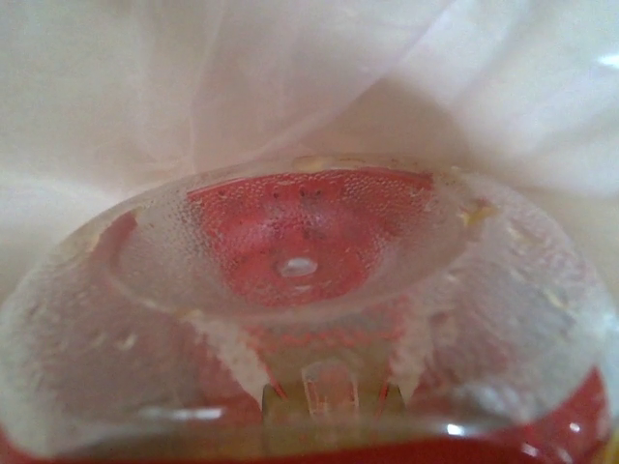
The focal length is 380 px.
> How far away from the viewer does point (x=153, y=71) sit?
About 26 centimeters.
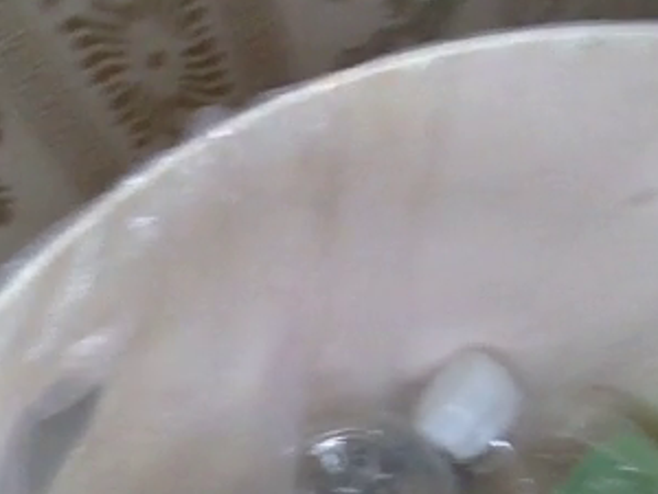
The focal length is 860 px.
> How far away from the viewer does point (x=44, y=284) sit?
About 15 centimeters.
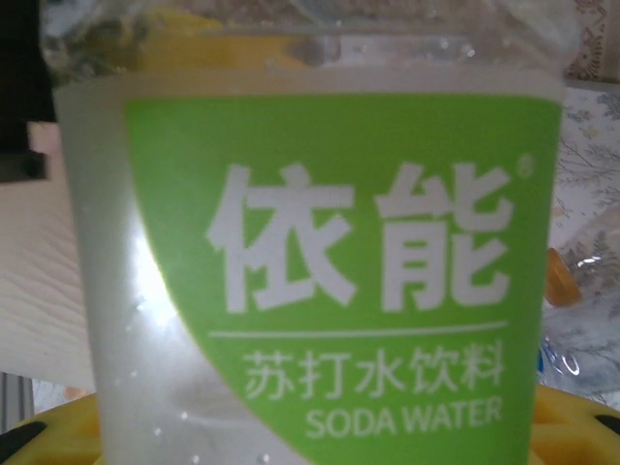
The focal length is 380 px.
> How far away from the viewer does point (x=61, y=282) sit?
About 35 centimeters.
